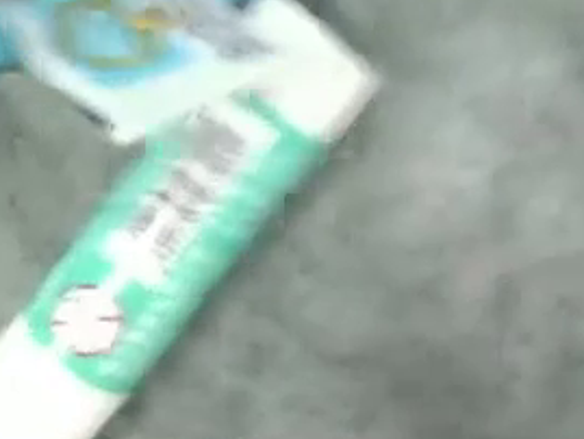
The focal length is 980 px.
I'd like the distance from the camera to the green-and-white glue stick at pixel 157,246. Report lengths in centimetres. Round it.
around 14 cm

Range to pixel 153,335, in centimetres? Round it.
around 14 cm

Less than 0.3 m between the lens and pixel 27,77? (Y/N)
Y

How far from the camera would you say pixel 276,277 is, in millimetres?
around 156 mm

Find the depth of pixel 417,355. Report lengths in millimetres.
around 157 mm

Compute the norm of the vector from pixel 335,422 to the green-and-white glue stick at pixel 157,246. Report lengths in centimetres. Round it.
around 4 cm

